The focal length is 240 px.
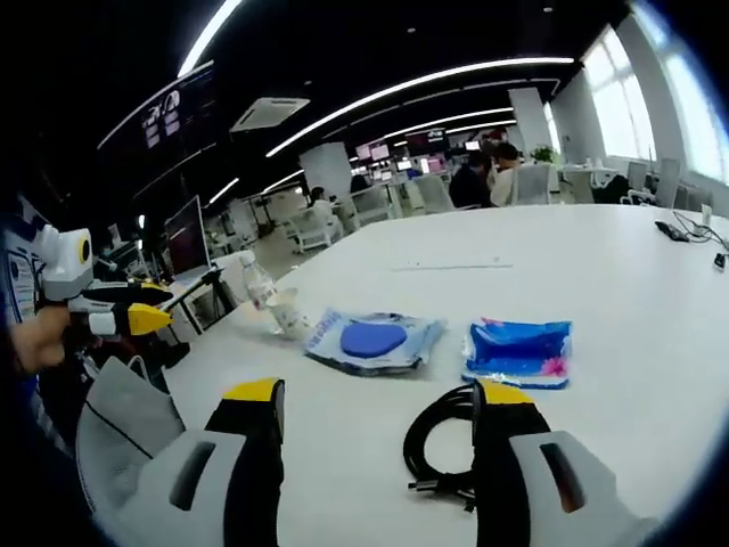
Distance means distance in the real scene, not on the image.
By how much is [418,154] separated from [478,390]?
139.91 inches

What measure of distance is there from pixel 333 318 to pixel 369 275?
225 millimetres

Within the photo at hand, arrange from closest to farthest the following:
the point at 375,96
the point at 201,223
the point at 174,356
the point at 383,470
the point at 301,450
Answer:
the point at 383,470 < the point at 301,450 < the point at 174,356 < the point at 201,223 < the point at 375,96

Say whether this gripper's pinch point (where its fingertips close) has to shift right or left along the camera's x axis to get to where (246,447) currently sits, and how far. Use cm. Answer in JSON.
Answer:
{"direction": "left", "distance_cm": 5.1}

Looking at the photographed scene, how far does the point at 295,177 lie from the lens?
193.29 inches

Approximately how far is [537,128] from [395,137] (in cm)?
338.7

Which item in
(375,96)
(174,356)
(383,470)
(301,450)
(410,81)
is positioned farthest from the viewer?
(375,96)

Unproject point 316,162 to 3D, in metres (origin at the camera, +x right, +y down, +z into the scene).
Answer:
(-1.301, -2.556, 4.762)

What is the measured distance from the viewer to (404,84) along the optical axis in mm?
3086

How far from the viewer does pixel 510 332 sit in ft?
0.905

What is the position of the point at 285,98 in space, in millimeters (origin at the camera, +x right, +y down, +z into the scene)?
(-1166, -2334, 2315)

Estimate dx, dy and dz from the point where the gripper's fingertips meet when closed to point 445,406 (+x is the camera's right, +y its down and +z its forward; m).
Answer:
(0.062, 0.078, 0.088)

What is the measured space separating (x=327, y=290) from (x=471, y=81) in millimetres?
5331

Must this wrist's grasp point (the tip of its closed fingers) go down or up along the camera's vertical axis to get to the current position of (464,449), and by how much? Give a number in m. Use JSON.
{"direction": "down", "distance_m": 0.104}

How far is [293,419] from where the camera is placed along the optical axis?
25.4 cm

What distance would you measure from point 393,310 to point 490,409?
14.20 inches

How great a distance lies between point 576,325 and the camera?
24.4 cm

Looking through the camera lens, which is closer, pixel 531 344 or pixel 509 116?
pixel 531 344

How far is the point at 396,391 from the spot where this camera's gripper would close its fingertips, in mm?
160

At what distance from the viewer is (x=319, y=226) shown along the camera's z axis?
2.941 metres

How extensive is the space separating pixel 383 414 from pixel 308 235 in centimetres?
302.6

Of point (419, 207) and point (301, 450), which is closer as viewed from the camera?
point (301, 450)

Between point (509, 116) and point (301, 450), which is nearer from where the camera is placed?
point (301, 450)

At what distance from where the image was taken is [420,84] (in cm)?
355.6

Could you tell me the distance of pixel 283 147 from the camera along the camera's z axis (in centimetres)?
448.4

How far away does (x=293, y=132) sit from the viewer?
413.0 cm

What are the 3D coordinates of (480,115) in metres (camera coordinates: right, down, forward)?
(2.550, -3.943, 4.439)
